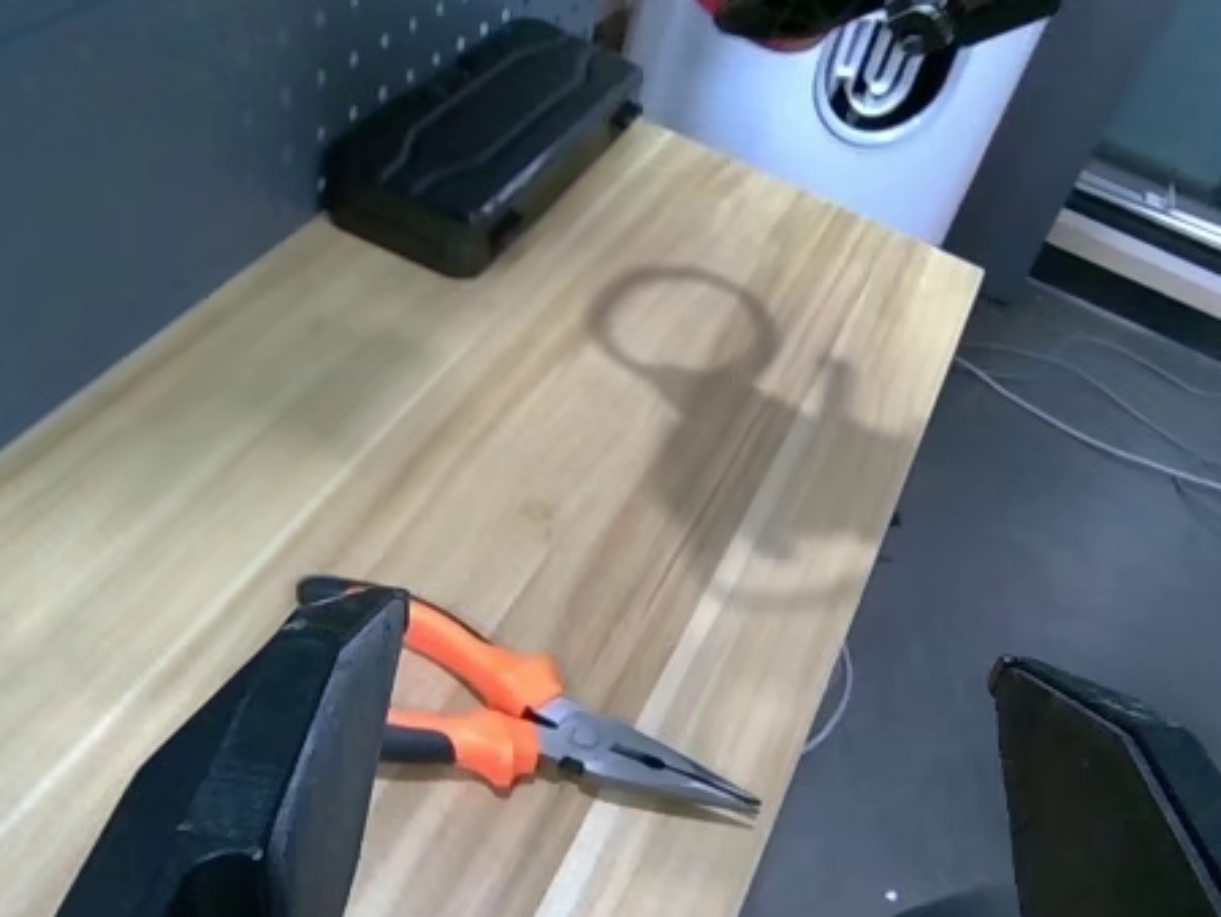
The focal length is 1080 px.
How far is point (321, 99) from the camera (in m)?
0.433
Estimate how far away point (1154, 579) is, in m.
1.392
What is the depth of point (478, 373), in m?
0.454
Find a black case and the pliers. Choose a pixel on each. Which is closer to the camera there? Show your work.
Black case: at (440, 180), depth: about 46.4 cm
Pliers: at (530, 725), depth: about 33.3 cm
Compare the depths: 33.3 < 46.4
Closer: pliers
